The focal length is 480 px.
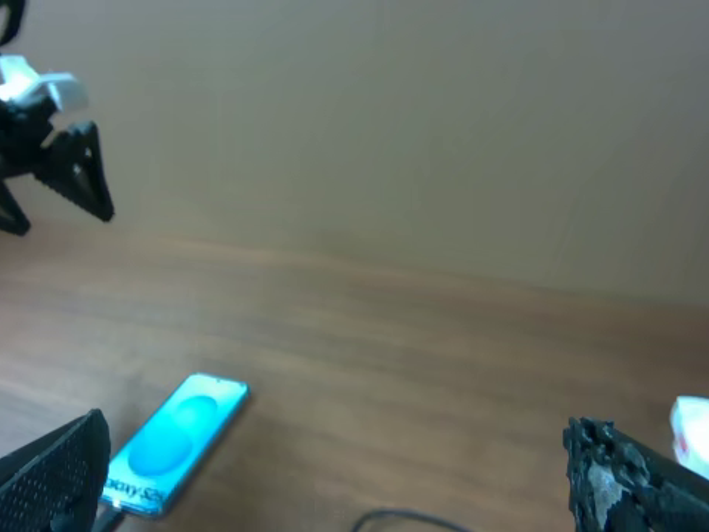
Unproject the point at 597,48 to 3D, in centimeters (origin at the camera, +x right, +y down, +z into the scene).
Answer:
(26.1, -23.4, 51.7)

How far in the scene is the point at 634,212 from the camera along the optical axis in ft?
1.884

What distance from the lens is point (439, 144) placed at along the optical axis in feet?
2.012

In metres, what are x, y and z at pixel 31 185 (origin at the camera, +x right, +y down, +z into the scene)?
(-0.618, -0.154, 0.893)

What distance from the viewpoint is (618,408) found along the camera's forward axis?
0.441 meters

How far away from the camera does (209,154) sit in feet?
2.396

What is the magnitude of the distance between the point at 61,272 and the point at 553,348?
0.690 metres

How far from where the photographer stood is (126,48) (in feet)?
2.293

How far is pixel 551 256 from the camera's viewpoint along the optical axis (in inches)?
24.72

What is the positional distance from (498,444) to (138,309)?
45.7cm

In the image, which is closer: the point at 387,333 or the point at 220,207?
the point at 387,333

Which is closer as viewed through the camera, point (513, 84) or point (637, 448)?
point (637, 448)

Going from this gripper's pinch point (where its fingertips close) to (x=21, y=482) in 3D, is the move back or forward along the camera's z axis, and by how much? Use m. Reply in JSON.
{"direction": "back", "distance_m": 0.027}

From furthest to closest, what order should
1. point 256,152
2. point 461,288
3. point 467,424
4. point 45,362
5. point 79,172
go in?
point 256,152, point 461,288, point 45,362, point 467,424, point 79,172

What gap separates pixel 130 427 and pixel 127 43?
56.5cm

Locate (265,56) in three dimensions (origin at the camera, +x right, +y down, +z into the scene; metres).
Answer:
(-0.120, -0.281, 0.638)

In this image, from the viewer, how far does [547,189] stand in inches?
23.43

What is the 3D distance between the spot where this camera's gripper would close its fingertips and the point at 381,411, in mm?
360

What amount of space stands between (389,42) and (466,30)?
91mm

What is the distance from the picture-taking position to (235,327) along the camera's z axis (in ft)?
1.865

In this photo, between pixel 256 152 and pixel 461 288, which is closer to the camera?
pixel 461 288

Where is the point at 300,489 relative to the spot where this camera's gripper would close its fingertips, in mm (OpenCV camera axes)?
(-38, 136, 270)

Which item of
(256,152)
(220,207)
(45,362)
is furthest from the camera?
(220,207)

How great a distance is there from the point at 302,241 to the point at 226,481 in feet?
1.392

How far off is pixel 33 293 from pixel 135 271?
0.445 ft

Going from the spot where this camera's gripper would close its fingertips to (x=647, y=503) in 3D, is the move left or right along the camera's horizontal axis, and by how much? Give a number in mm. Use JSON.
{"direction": "right", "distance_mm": 48}

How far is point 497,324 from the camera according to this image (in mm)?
569
